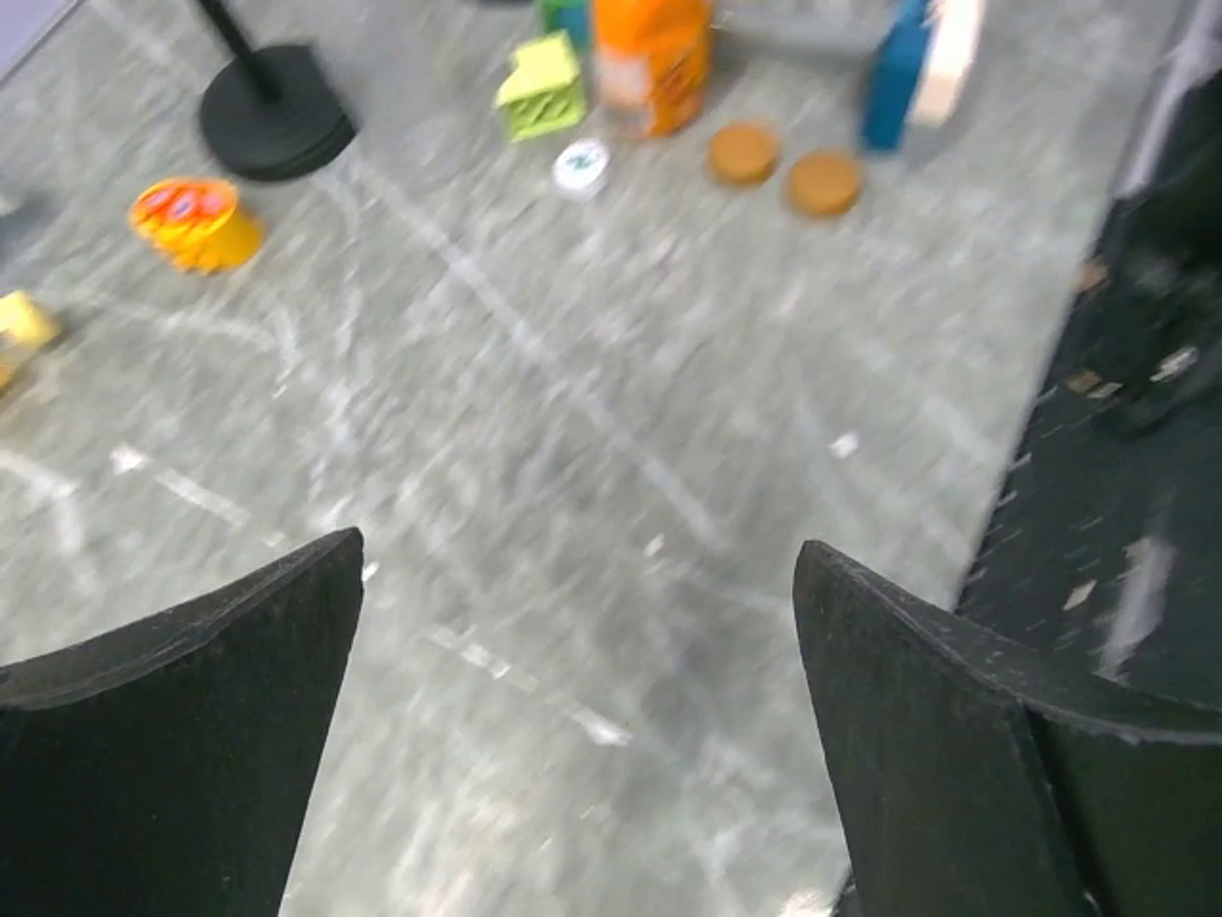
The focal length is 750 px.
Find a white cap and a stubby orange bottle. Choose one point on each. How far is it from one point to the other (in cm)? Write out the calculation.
White cap: at (579, 170), depth ≈ 43.6 cm
Stubby orange bottle: at (652, 42), depth ≈ 38.8 cm
Gap across the image ≈ 6.3 cm
Depth gap = 43.6 − 38.8 = 4.8 cm
Total distance = √(gap across the image² + depth gap²) = √(6.3² + 4.8²) = 7.9 cm
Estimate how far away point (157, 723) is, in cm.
8.1
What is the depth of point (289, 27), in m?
0.521
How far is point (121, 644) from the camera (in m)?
0.088
